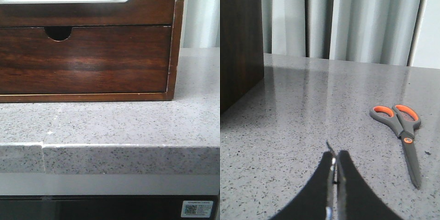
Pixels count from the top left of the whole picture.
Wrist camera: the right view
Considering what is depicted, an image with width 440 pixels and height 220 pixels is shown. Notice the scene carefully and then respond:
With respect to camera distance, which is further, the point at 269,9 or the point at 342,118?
the point at 269,9

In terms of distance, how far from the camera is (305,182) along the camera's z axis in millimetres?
233

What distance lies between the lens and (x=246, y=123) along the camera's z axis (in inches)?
13.02

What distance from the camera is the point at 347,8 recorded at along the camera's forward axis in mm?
675

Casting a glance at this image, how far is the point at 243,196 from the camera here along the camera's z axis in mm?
212

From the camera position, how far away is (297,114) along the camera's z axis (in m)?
0.368

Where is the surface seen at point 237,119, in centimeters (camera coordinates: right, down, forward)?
(-13.3, 1.3, 33.8)

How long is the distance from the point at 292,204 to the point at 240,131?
0.261m

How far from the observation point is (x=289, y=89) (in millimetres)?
466

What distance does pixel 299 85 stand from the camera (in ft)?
1.613

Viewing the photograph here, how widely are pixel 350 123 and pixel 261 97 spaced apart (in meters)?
0.174

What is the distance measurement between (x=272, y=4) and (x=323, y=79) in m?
0.322

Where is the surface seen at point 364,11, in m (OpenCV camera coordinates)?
(0.104, -0.294, 0.683)

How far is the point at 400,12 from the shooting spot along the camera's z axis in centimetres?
68.0

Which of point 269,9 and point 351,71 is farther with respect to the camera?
point 269,9

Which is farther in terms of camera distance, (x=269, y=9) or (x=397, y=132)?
(x=269, y=9)

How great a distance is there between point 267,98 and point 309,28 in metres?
0.374
